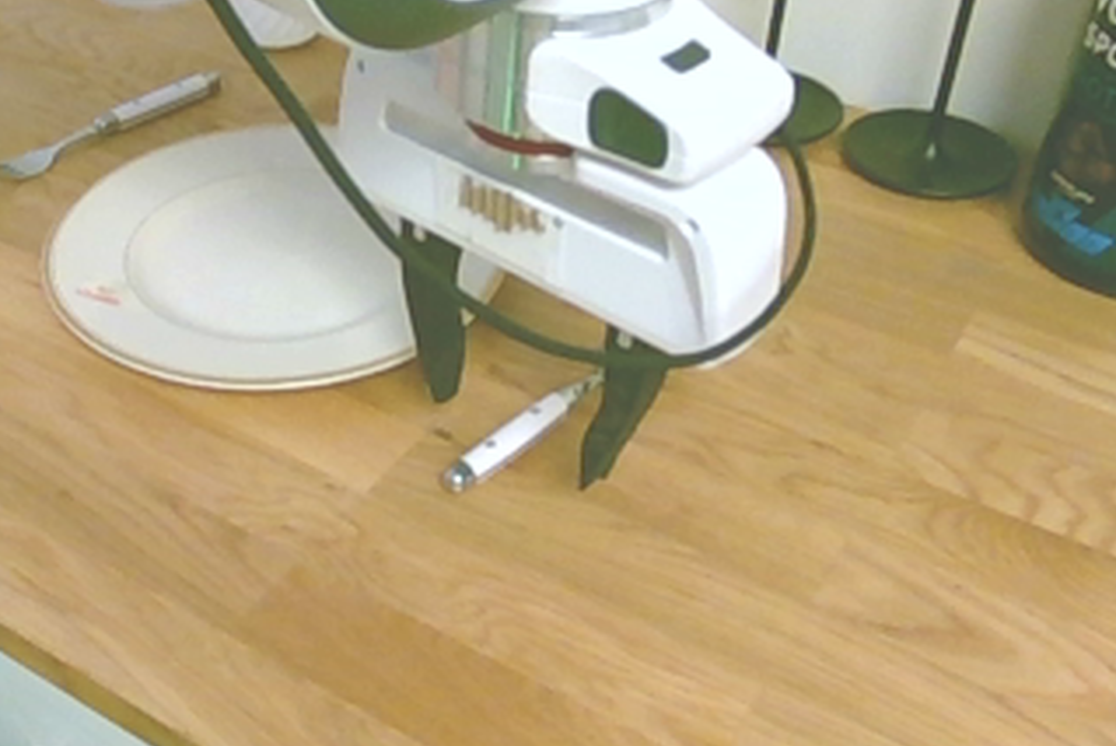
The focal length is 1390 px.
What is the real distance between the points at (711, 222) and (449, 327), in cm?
17.7
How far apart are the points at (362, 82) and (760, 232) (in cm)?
17.8
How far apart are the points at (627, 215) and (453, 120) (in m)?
0.085
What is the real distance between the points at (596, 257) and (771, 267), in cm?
6.4
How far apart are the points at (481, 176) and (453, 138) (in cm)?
2.0
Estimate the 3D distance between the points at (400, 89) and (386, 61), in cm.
1.2
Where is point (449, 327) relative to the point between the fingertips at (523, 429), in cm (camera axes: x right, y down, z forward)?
-3.3, -4.5, -0.6
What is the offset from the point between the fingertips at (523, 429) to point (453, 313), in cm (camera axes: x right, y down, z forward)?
-3.2, -5.2, -0.9
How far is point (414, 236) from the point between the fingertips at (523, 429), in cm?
10.1
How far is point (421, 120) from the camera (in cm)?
55.3
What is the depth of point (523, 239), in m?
0.539
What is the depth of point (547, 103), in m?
0.470
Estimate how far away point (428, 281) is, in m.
0.604
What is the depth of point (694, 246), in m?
0.476
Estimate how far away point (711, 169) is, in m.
0.458
